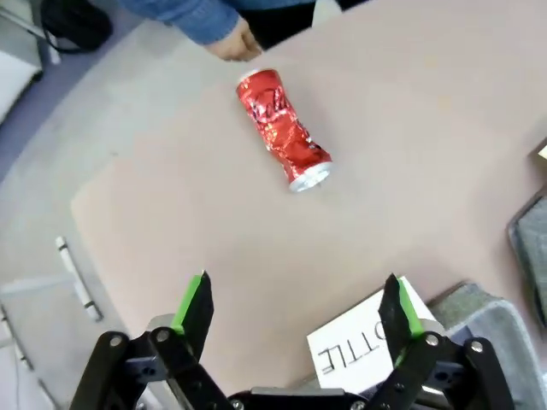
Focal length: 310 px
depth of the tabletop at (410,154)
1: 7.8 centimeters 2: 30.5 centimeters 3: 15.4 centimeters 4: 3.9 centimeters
2
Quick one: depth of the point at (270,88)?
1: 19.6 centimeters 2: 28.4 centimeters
2
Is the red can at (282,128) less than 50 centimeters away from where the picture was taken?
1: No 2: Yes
2
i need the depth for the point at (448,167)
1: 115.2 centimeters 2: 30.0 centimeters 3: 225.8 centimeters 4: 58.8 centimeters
2
